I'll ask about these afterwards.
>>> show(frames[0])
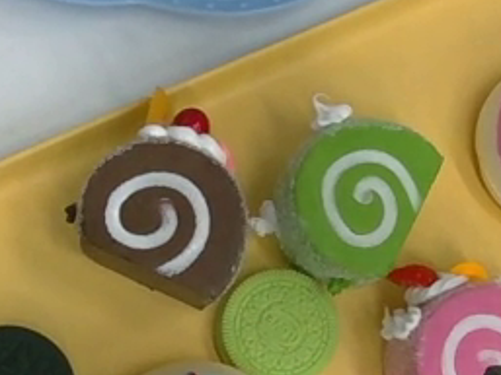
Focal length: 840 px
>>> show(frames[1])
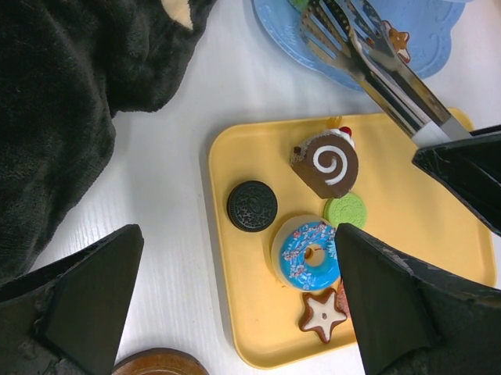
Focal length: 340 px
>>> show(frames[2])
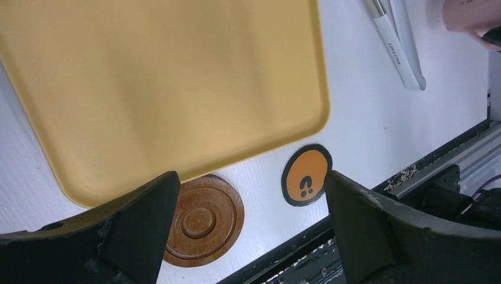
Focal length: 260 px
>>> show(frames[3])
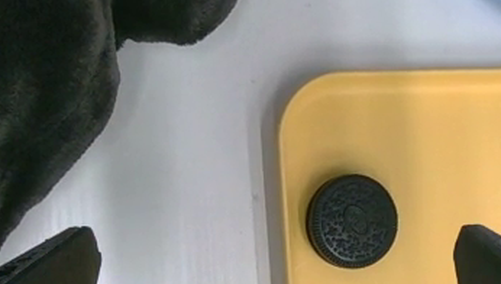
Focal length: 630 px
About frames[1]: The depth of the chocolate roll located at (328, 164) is 301 millimeters.
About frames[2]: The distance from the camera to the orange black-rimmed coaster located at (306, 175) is 355 millimeters.
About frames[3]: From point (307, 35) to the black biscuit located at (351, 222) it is 99 millimeters.
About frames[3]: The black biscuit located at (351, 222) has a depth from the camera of 304 millimeters.
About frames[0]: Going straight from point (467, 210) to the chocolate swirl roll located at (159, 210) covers 129 millimeters.
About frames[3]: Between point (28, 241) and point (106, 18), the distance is 118 millimeters.
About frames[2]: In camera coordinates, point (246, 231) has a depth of 330 millimeters.
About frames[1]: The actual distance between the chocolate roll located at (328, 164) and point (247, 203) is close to 79 millimeters.
